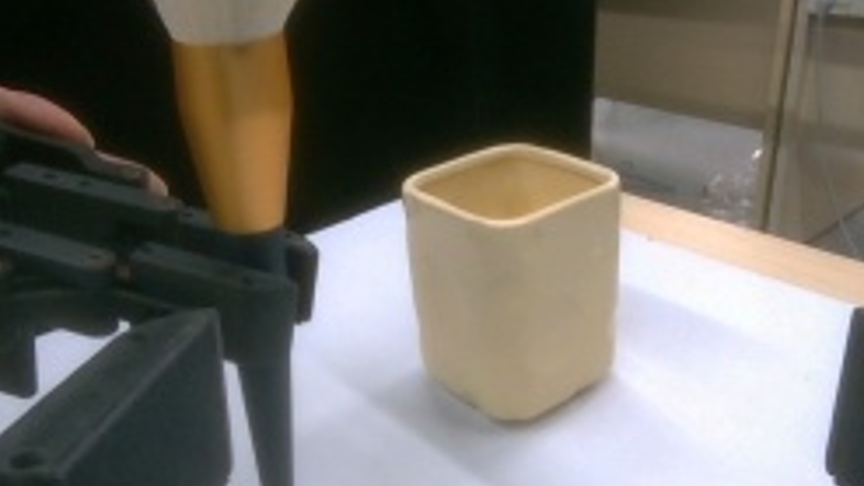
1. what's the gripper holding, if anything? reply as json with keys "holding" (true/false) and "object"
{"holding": true, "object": "brush-like item with a white top, gold middle and dark tapered handle"}
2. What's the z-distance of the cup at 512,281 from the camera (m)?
0.323 m
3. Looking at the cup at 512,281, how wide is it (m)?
0.095 m
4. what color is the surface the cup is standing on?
white
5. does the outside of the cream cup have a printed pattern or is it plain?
plain, no printed pattern
